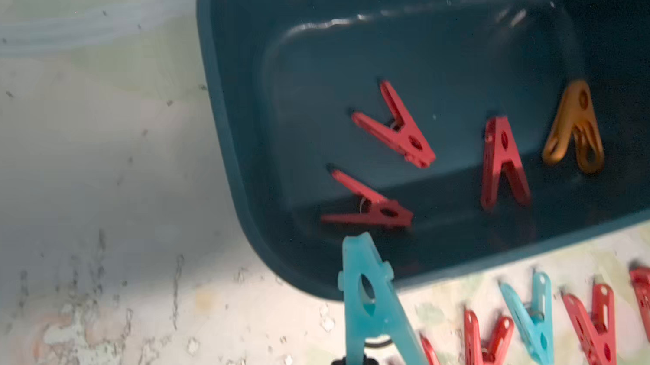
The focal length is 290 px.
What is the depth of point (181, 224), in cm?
17.5
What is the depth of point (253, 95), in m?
0.173
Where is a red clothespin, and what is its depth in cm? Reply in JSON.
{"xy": [404, 139], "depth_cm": 18.2}
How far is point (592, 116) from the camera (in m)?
0.193
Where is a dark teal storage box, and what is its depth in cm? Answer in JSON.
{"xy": [476, 11], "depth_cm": 19.8}
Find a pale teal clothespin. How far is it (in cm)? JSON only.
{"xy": [375, 315], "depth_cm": 8.5}
